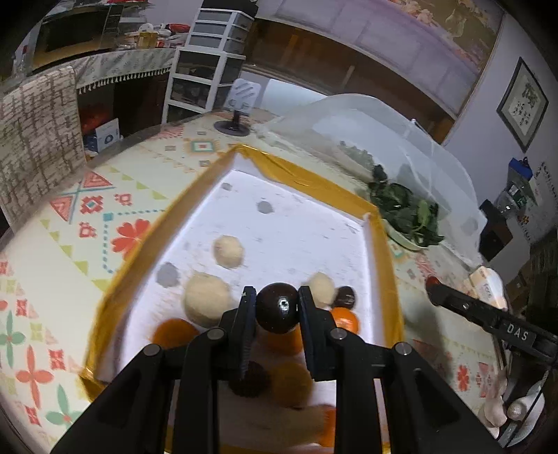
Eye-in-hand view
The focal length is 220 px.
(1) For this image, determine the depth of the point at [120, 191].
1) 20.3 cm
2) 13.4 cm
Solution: 1) 20.3 cm
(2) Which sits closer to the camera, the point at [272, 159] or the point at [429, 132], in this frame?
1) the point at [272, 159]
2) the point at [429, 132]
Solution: 1) the point at [272, 159]
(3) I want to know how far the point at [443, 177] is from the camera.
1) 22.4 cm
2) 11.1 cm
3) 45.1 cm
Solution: 3) 45.1 cm
